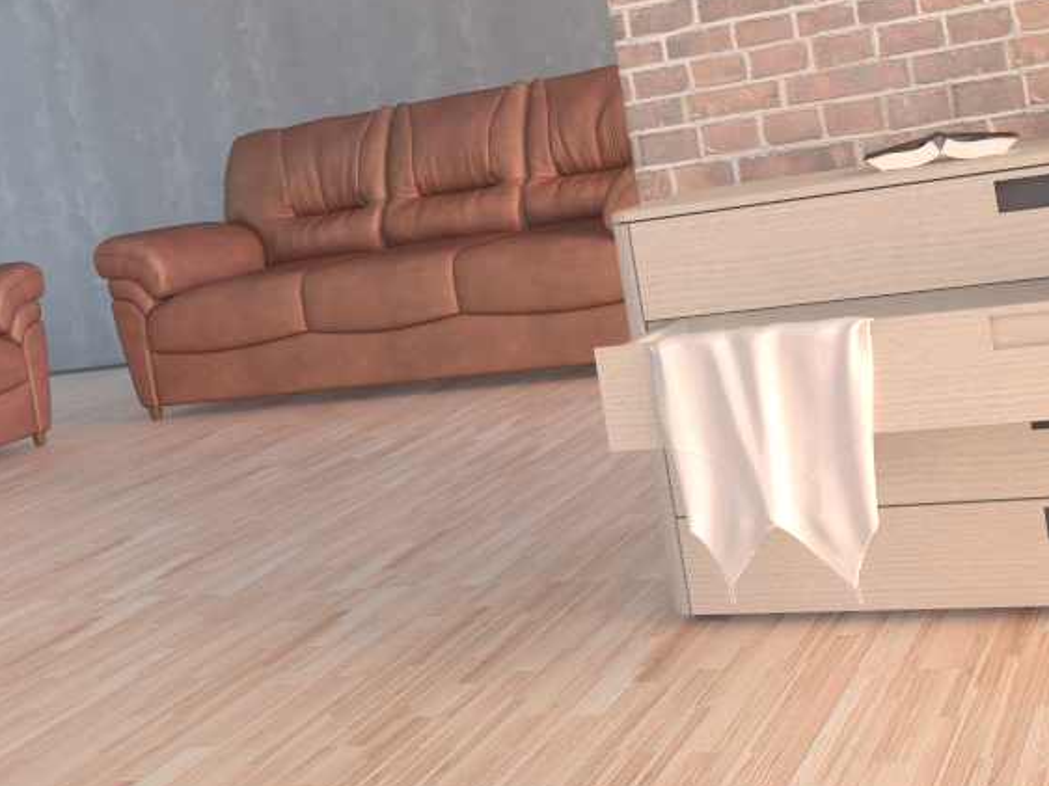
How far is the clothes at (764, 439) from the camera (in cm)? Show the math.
Edges: (730, 328), (730, 594)
Physical span: about 33.9 cm
Span in the image = 594 - 328 = 266 px
Focal length: about 1650 px
Distance = focal length * physical span / span in the image = 1650 * 33.9 / 266 = 210.3 cm
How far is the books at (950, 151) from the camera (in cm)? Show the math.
Edges: (864, 159), (1018, 137)
Physical span: about 22.1 cm
Span in the image = sqrt((1018 - 864)^2 + (159 - 137)^2) = 156 px
Distance = focal length * physical span / span in the image = 1650 * 22.1 / 156 = 233.8 cm
